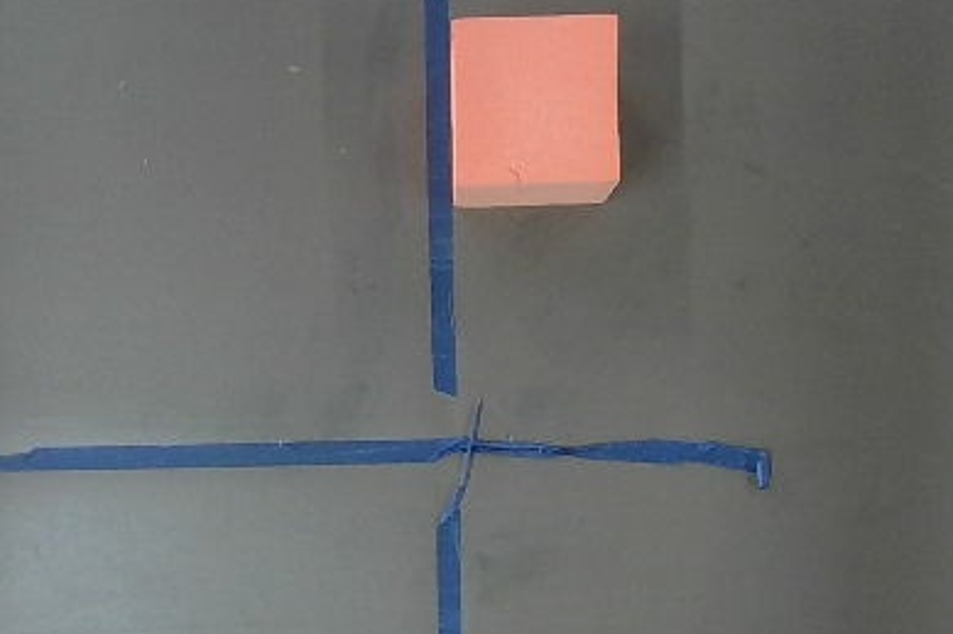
Ignore everything else; how wide is the orange block in inches? -> 2.4
How far does the orange block lie from the point of view of this shot in inches? -> 16.3
